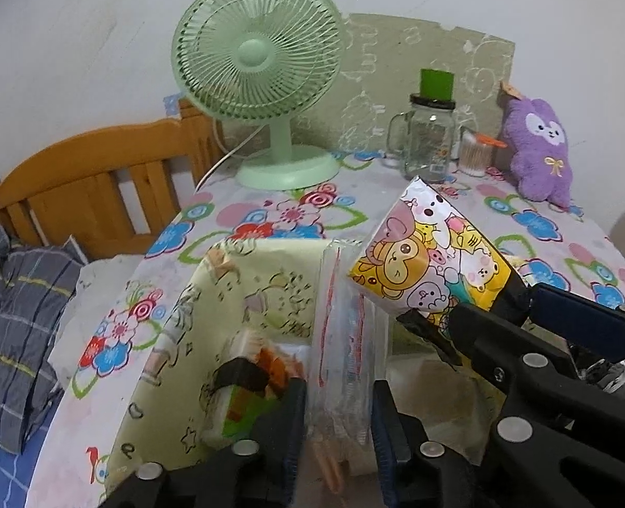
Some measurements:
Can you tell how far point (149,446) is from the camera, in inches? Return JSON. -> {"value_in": 4.0}
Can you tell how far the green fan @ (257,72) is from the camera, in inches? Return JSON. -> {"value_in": 13.3}
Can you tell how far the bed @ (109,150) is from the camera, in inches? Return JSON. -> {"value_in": 23.8}
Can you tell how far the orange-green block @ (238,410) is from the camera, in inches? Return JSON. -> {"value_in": 5.6}
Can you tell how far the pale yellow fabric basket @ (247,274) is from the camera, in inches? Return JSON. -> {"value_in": 7.9}
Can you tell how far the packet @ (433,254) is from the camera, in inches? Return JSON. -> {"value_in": 4.6}
